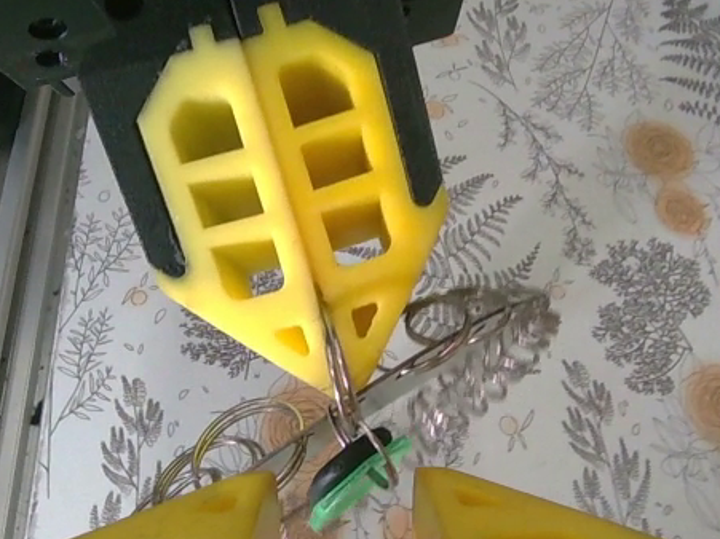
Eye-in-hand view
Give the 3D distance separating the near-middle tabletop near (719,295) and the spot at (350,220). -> approx 28 cm
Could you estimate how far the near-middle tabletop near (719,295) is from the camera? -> The near-middle tabletop near (719,295) sits about 32 cm away.
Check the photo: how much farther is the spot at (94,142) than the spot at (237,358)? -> It's 5 cm deeper.
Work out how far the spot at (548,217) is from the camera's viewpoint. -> I'd say 33 cm.
